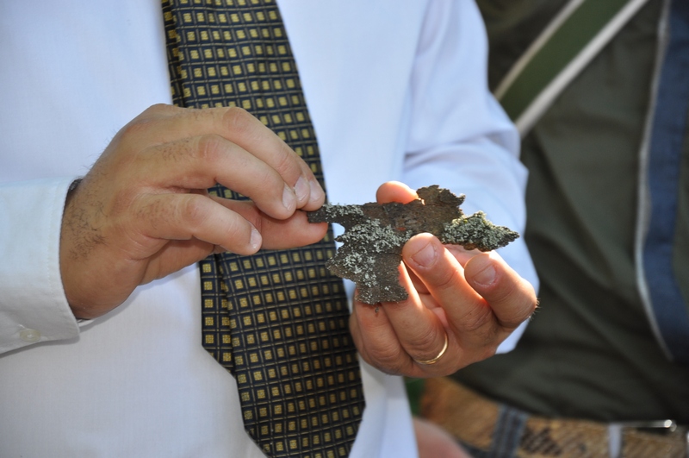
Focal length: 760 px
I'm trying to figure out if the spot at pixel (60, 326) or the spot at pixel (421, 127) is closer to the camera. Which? The spot at pixel (60, 326) is closest.
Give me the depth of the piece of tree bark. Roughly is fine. I'd say 40 centimeters.
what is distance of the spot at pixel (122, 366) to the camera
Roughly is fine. It's roughly 38 centimeters from the lens.
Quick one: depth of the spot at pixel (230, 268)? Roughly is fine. Somewhere near 39 centimeters.
